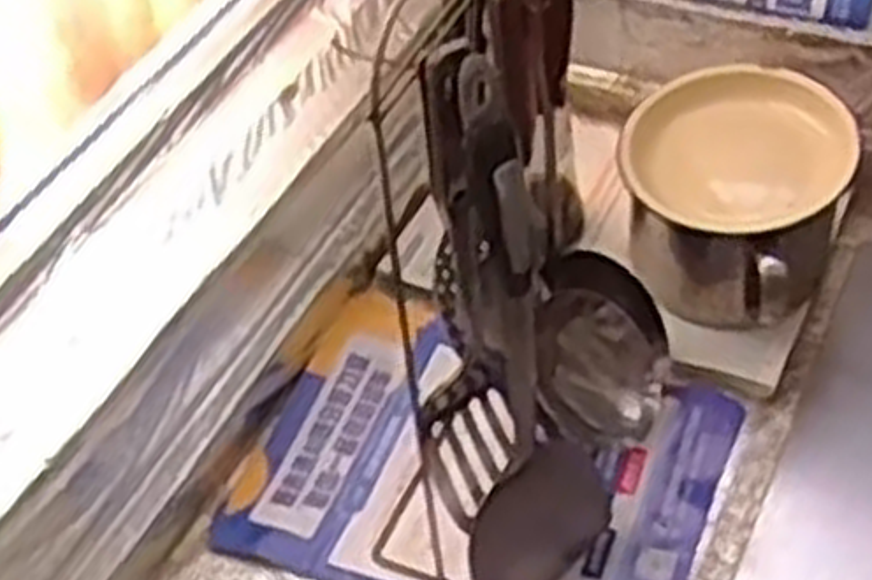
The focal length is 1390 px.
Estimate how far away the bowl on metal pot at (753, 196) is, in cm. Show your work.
Edge pixels: (738, 65), (738, 329)
True size ≈ 17.4 cm
Size in the image = 329 − 65 = 264 px
Distance = focal length × true size ÷ size in the image = 1390 × 17.4 ÷ 264 = 91.6 cm
